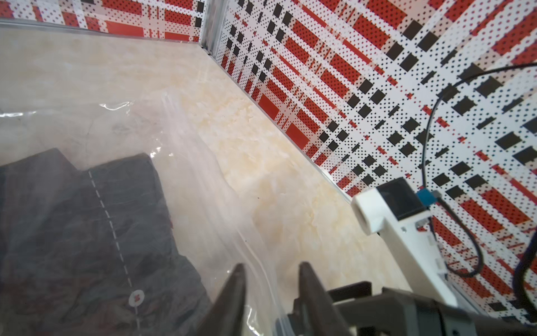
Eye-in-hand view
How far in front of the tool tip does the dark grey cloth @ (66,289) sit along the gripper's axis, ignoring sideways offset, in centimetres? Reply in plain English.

Ignoring sideways offset, the dark grey cloth @ (66,289) is ahead of the fingertips along the approach axis by 2.6 centimetres.

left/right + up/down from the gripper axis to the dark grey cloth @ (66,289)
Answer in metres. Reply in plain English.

The in-plane displacement from the gripper axis to the dark grey cloth @ (66,289) amounts to 0.157 metres to the left and 0.056 metres down.

